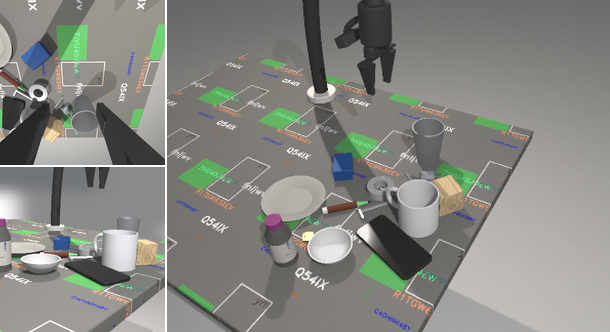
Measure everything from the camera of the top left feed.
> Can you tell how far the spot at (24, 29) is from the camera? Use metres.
0.229
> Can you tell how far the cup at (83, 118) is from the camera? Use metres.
0.283
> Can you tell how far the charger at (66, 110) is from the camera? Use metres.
0.311
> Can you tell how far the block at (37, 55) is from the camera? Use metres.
0.227
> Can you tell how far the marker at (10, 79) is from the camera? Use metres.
0.261
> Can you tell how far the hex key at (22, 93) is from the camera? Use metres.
0.286
